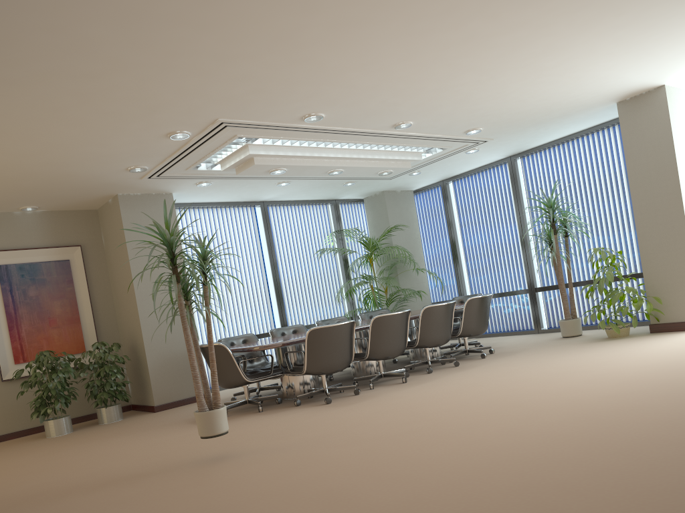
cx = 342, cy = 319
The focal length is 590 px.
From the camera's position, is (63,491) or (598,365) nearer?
(63,491)

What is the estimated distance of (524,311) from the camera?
33.9 feet

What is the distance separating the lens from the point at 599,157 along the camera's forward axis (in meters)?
8.90

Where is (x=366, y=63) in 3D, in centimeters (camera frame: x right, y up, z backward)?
(21, 219, -504)

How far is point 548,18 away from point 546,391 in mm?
3081

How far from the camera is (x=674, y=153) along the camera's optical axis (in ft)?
23.7

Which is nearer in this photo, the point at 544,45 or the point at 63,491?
the point at 63,491

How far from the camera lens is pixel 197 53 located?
4328 millimetres

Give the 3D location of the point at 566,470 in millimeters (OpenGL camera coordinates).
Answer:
(1162, -788, -3065)

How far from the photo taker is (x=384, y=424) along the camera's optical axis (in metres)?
4.91

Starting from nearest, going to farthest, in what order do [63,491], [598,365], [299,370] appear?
[63,491] → [598,365] → [299,370]

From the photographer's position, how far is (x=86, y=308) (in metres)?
8.53

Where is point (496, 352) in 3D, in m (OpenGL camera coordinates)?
(2.20, -0.48, -8.46)

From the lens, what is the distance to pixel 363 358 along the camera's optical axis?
7000 mm

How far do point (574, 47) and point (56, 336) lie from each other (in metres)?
7.29

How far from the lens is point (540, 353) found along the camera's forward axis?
7.56m

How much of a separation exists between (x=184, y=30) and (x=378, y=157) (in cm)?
442

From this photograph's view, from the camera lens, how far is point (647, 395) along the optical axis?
14.4 ft

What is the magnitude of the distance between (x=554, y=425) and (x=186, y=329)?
2759 millimetres

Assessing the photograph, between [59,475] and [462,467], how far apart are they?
11.6 ft

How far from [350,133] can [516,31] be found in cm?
249

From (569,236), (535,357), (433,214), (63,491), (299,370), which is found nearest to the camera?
(63,491)

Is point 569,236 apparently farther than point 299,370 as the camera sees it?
Yes
